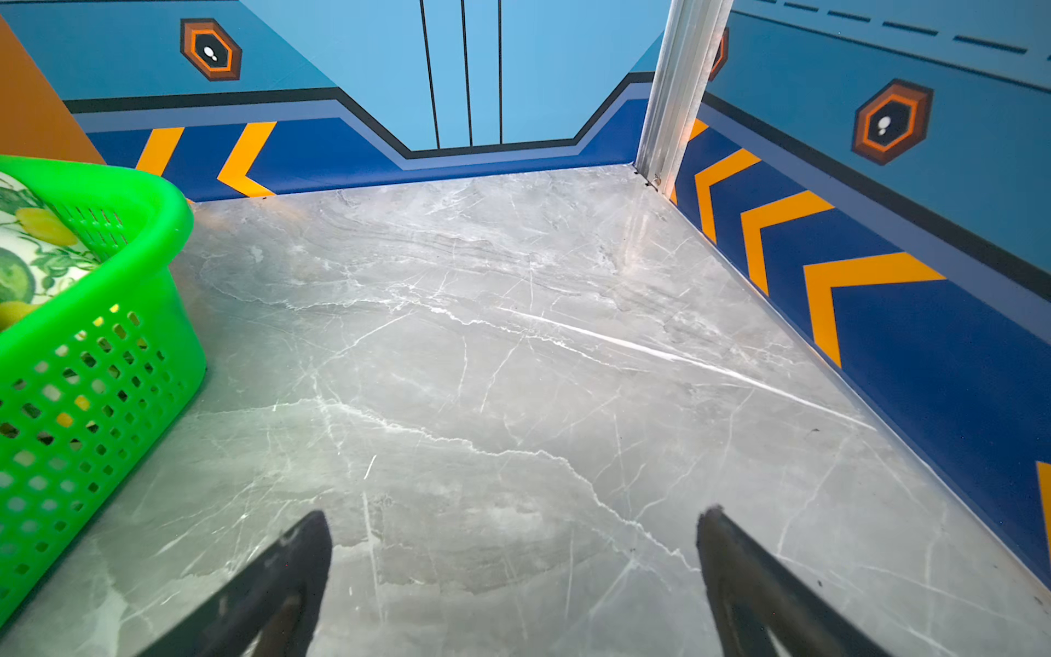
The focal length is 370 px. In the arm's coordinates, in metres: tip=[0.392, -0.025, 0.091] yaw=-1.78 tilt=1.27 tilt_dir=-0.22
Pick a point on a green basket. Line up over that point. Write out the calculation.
Green basket: at (104, 357)
Going straight down, the gripper lands at: (507, 602)
Error right in the picture ≈ -0.170 m
Error up in the picture ≈ 0.071 m
Picture right, in the arm's axes = (cos(yaw), sin(yaw)) = (cos(-1.78), sin(-1.78)) = (-0.208, -0.978)
Picture up, in the arm's axes = (-sin(yaw), cos(yaw)) = (0.978, -0.208)
Move = error right × picture right + error up × picture up = -0.170 × (-0.208, -0.978) + 0.071 × (0.978, -0.208) = (0.105, 0.151) m
New position = tip + move = (0.392, -0.025) + (0.105, 0.151) = (0.497, 0.126) m
Distance to move = √(0.105² + 0.151²) = 0.184 m
Lined up to begin with (within 0.02 m)? 0.184 ≥ 0.02, so no
